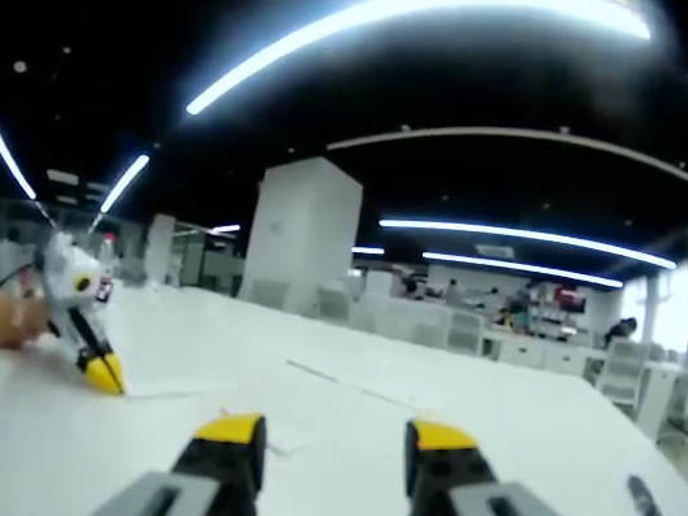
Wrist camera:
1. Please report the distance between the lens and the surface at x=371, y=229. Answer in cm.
509.4 cm
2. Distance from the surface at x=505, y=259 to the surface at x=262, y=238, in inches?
156.7 in
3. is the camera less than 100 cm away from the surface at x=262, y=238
No
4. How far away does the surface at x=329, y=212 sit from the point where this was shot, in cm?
347.0 cm
